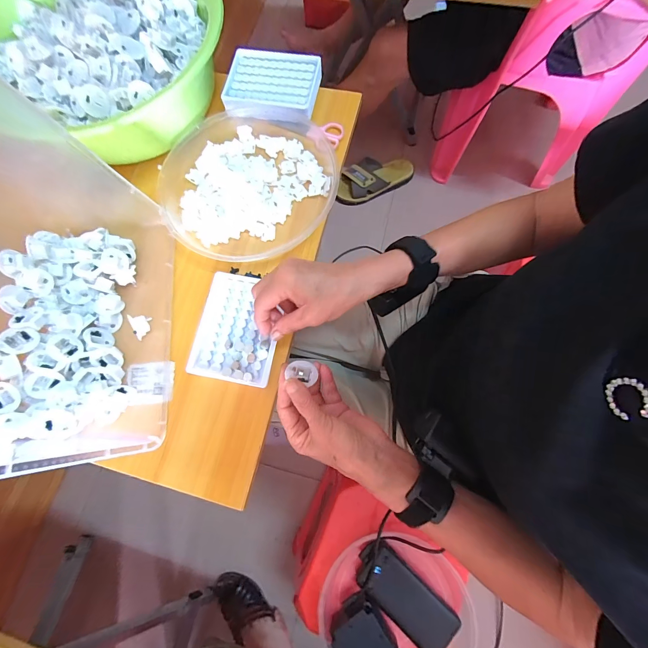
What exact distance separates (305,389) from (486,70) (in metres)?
0.814

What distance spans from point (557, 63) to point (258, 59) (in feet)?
2.083

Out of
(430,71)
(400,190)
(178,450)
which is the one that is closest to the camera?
(178,450)

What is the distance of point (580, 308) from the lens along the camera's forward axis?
0.186 m

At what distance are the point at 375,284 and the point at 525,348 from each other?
5.28 inches

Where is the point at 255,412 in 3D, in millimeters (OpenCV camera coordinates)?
(-80, 103, 360)

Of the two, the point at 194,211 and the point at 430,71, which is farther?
the point at 430,71

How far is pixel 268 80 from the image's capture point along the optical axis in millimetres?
454

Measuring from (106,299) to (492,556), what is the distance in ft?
1.591

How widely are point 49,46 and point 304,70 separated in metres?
0.327

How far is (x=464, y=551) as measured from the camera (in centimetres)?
26.8

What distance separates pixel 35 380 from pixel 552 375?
477mm

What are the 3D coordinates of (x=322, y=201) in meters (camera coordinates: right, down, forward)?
(-0.002, -0.168, 0.424)

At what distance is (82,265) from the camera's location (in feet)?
1.248

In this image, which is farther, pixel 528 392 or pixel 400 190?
pixel 400 190

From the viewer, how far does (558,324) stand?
0.197 metres

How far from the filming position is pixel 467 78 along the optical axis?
27.53 inches

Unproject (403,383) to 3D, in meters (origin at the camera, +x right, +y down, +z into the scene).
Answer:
(0.111, 0.083, 0.432)

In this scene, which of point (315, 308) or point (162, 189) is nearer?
point (315, 308)

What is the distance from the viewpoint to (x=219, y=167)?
1.445 ft

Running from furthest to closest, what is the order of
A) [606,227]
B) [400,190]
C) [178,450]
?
[400,190], [178,450], [606,227]

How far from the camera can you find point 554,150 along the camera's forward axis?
901mm

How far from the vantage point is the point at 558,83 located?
2.295 ft
